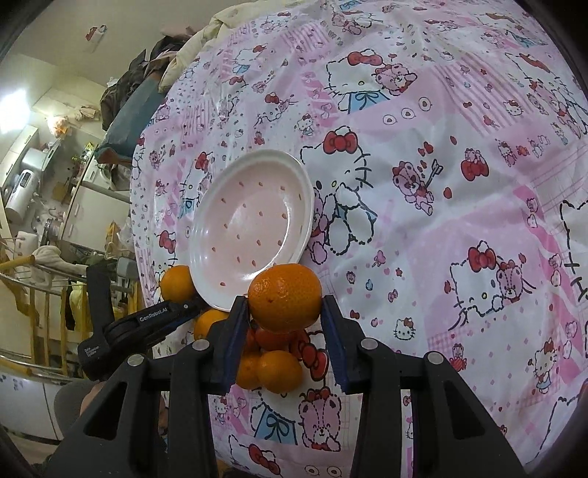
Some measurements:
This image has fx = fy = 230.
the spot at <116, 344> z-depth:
144 mm
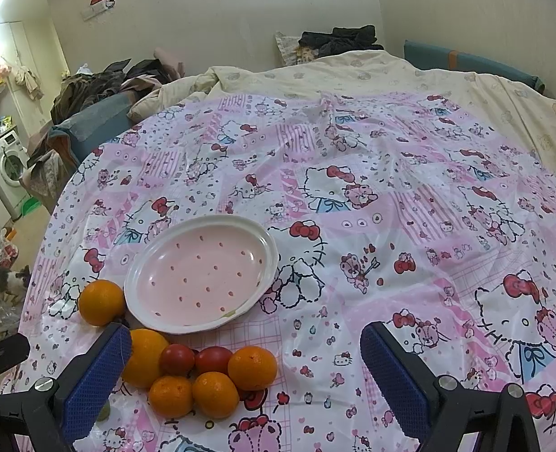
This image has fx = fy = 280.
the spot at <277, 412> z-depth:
195 mm
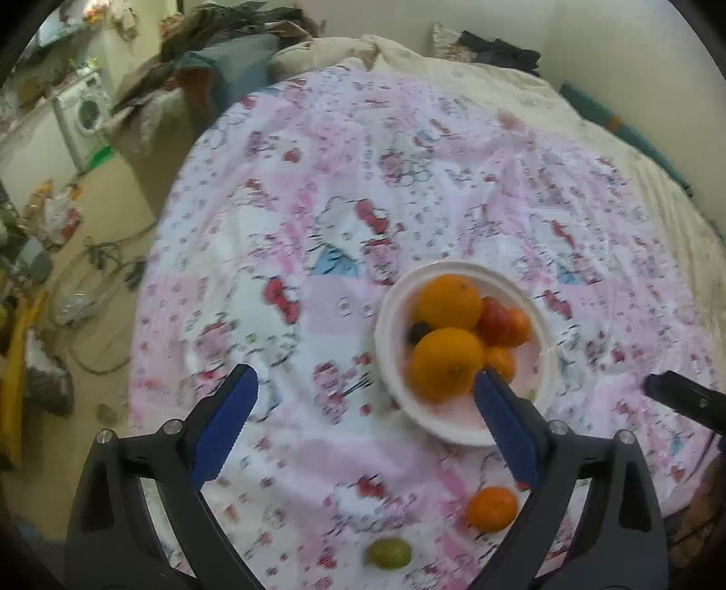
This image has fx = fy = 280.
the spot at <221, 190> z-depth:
315 mm
